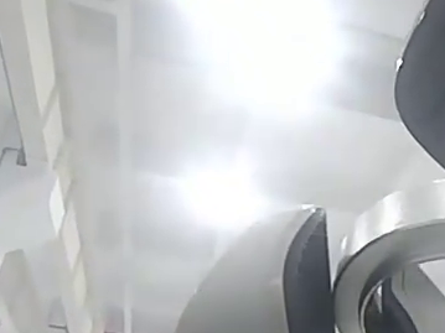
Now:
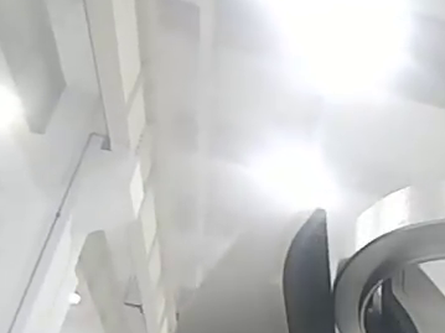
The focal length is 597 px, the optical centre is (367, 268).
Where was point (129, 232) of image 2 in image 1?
[50, 250]
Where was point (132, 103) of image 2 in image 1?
[48, 116]
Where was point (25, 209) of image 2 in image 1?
out of view
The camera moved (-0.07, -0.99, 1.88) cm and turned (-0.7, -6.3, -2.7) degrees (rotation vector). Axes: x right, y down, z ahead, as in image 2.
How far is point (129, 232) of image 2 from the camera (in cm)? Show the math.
Match in image 1: (50, 250)
Lens distortion: too large to triangulate
Depth by eye ≈ 715.2 cm
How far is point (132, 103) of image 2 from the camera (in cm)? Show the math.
Match in image 1: (48, 116)
Lens distortion: too large to triangulate
Depth by eye ≈ 618.9 cm
